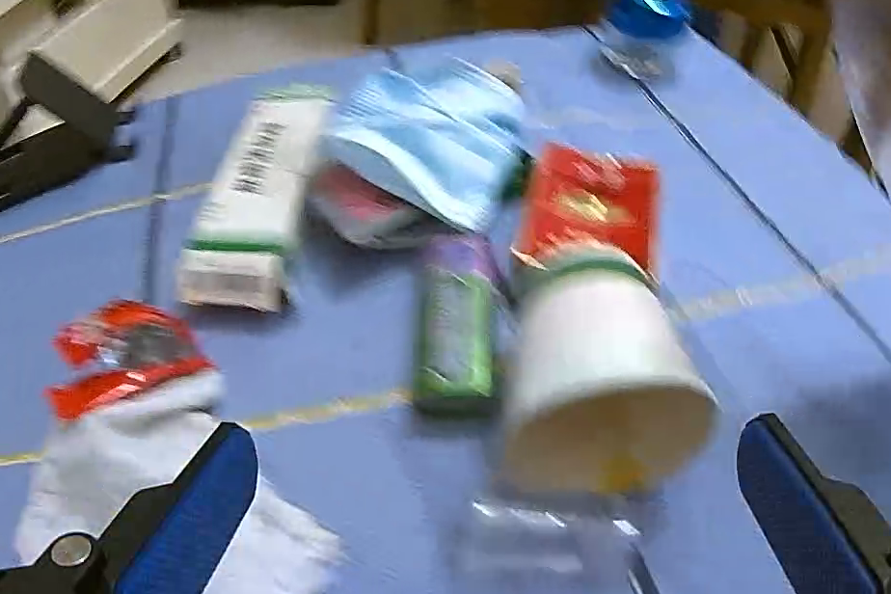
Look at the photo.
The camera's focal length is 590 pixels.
After rotating the frame by 180°, which direction from the crumpled white tissue, left or right, would you look to find the blue face mask?
1: left 2: right
Answer: 1: left
A guess about which side of the red wrapper the blue face mask is on turned out correct. Which side was guessed, right or left?
1: left 2: right
Answer: 2: right
Which of the crumpled white tissue or the green pack near x=457, y=329 leaves more empty space between itself and the bottom of the image?
1: the green pack 2: the crumpled white tissue
Answer: 1: the green pack
If the tipped white paper cup and the crumpled white tissue traded places, would the crumpled white tissue end up to the left or right of the tipped white paper cup?
1: left 2: right
Answer: 2: right
If the red wrapper stays put and the red pack near x=592, y=199 is nudged sideways toward it, is the red pack near x=592, y=199 nudged right or left?
1: right 2: left
Answer: 2: left
In a selfie-style mirrored version of this photo, is the red pack near x=592, y=199 on the left side?
1: no 2: yes
Answer: 2: yes
